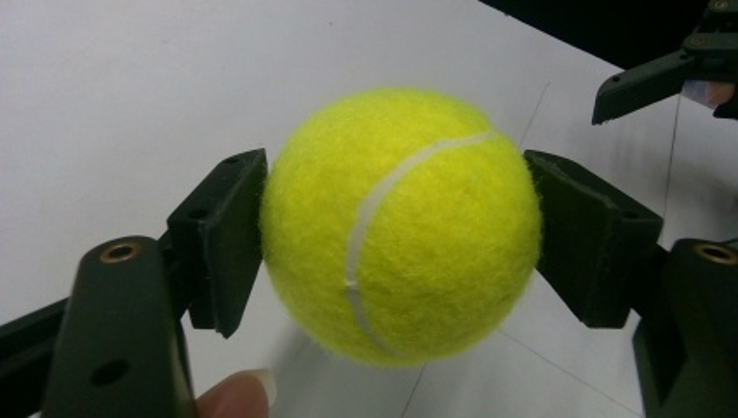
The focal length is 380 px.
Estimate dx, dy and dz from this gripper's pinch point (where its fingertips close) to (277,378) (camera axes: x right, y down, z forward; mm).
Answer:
(-39, 69, 36)

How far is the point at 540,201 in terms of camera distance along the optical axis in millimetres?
100

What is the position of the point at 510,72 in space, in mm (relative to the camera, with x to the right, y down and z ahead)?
(102, -98, 270)

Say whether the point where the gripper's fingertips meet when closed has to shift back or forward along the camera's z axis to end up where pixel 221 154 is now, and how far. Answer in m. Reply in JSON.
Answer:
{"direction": "forward", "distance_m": 0.082}

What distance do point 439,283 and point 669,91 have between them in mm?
183

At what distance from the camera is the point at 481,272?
0.262ft

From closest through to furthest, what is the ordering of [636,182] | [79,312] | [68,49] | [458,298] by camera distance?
[79,312], [458,298], [68,49], [636,182]

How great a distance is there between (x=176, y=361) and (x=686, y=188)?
0.300 metres

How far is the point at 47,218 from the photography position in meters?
0.157

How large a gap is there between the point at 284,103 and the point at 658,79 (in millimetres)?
188

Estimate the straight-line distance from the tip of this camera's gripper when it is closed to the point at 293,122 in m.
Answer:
0.119

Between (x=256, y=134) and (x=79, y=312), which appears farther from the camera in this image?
(x=256, y=134)

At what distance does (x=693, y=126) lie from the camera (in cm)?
27.7

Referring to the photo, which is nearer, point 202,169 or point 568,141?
point 202,169

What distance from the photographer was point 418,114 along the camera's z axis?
3.37 inches

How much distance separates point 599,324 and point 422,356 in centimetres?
4.1

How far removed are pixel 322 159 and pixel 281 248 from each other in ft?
0.076

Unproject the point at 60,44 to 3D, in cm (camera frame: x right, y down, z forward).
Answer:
(-17.0, -9.1, 20.6)

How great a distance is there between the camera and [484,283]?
81mm

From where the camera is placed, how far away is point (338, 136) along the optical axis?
0.084m

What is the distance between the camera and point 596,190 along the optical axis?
8.4cm

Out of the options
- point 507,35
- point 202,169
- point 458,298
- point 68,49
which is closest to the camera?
point 458,298

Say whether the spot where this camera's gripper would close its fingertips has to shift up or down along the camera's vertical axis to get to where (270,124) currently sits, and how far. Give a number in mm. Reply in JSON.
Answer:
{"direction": "up", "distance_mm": 41}

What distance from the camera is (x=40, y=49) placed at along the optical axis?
0.202m

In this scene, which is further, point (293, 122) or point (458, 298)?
point (293, 122)

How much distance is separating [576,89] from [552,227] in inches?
8.93

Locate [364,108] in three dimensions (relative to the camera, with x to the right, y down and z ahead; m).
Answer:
(-0.001, -0.023, 0.088)
